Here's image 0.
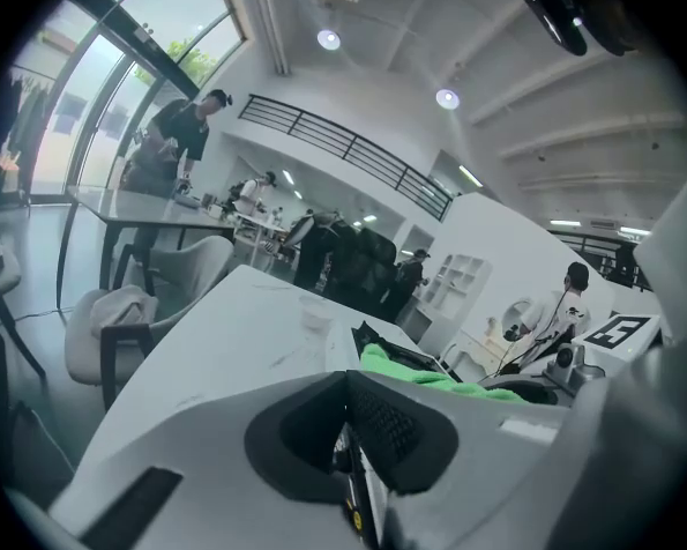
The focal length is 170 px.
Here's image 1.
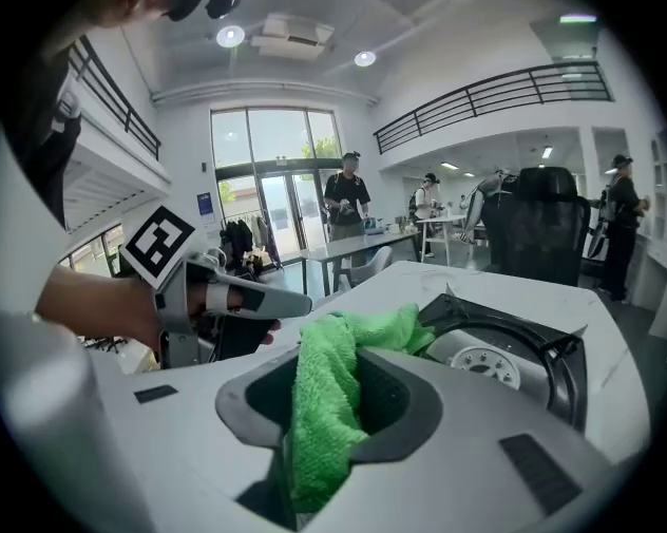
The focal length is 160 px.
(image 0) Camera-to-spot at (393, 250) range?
1.25 m.
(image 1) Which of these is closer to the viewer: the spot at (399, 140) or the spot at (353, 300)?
The spot at (353, 300), by the look of it.
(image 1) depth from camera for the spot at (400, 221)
5.36 m.
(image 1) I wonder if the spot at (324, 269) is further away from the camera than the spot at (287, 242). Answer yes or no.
No
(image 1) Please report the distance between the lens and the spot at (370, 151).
That's 4.35 m.
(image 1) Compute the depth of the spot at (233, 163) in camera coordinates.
The depth is 3.08 m.
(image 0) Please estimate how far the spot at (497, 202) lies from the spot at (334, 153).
approx 3.69 m
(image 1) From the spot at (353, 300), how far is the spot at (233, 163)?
4.46 m or so.
